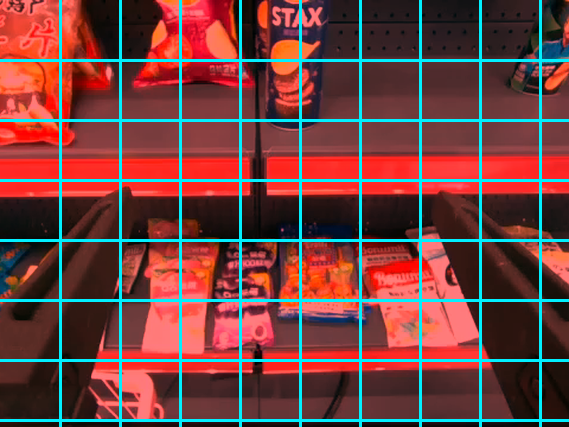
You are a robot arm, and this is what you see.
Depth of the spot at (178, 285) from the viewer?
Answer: 29.2 inches
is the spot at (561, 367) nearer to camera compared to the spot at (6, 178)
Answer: yep
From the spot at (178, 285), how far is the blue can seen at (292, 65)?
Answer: 19.3 inches
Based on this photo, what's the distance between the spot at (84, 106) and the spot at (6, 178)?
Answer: 5.6 inches
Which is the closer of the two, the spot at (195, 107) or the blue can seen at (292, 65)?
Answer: the blue can seen at (292, 65)
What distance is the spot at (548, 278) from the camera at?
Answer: 3.8 inches
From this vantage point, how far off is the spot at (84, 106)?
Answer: 19.5 inches
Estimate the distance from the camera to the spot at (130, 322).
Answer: 28.4 inches
